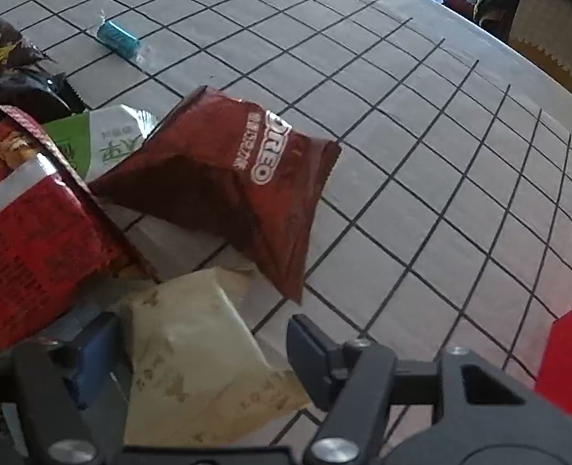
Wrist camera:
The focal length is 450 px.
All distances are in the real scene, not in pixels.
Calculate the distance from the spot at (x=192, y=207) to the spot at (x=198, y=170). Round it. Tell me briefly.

0.02 meters

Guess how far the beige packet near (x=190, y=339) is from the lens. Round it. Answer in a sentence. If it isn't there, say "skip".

It's roughly 0.12 meters from the lens.

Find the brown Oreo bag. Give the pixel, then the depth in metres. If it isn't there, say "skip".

(x=246, y=194), 0.17 meters

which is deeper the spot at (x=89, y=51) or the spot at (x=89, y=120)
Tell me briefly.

The spot at (x=89, y=51), by depth.

